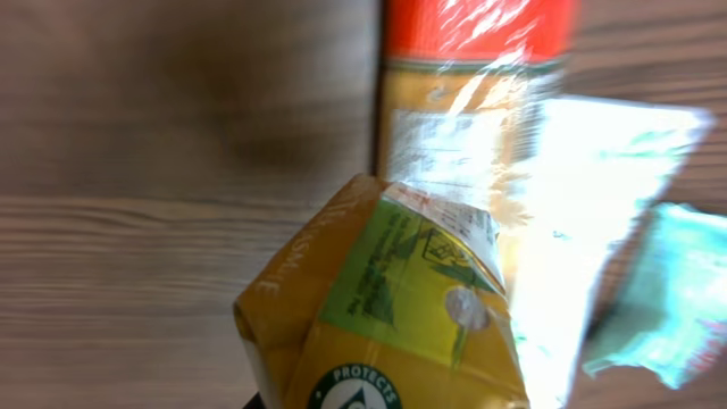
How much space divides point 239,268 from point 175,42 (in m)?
0.122

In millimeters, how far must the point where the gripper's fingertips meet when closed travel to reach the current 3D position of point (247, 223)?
129

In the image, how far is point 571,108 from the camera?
0.593 feet

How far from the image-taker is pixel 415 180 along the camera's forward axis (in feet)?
0.539

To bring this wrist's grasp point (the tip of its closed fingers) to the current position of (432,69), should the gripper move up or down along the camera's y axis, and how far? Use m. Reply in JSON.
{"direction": "up", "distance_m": 0.086}

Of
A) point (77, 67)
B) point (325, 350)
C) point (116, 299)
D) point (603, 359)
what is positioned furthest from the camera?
point (603, 359)

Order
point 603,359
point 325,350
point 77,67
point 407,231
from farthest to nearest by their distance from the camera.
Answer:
point 603,359
point 77,67
point 407,231
point 325,350

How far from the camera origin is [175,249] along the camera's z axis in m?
0.207

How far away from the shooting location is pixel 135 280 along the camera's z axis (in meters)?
0.213

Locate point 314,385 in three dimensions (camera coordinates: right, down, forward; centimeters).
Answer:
(-0.8, 3.0, 6.1)

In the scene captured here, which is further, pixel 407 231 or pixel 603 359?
pixel 603 359

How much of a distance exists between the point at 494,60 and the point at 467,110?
0.067 ft

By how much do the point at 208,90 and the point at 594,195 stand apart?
194mm

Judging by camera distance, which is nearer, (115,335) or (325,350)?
(325,350)

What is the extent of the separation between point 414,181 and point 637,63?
13.7cm

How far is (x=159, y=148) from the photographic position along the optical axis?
0.601 feet

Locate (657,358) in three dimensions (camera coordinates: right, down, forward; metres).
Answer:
(0.186, 0.098, 0.233)

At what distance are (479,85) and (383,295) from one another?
4.15 inches

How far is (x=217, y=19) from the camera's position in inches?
6.39

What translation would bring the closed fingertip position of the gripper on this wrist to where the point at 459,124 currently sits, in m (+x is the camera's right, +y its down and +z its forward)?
(0.039, -0.067, 0.054)

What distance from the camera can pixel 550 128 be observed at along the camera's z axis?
18.3 centimetres

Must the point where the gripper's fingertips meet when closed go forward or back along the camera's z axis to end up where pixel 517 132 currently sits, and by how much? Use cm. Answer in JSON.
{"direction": "forward", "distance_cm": 6.0}

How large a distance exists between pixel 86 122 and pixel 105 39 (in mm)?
40

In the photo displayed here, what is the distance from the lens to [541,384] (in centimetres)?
21.5

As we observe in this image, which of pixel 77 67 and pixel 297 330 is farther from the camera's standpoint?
pixel 77 67

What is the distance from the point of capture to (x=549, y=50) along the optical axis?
0.143 m

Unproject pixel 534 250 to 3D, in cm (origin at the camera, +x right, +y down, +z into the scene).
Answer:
(8.9, 2.4, 19.3)
